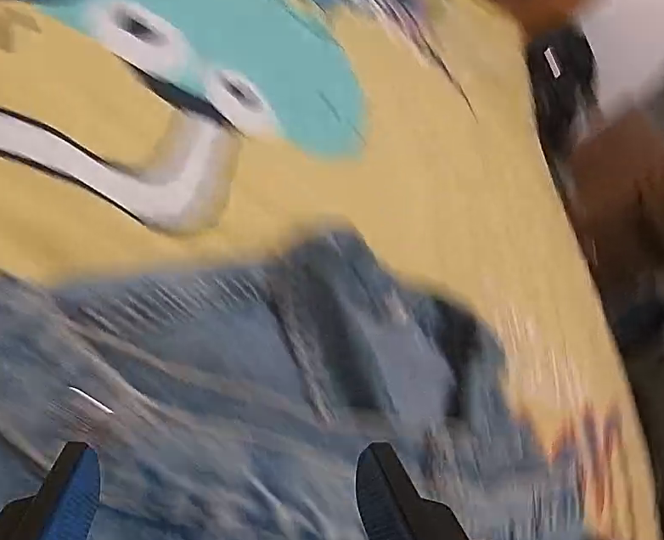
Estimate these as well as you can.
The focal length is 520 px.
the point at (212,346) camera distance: 21.9 centimeters.
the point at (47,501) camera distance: 7.8 centimeters.
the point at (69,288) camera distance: 18.2 centimeters.
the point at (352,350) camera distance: 26.0 centimeters.
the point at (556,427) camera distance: 45.6 centimeters.
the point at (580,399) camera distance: 54.4 centimeters.
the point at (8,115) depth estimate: 21.4 centimeters.
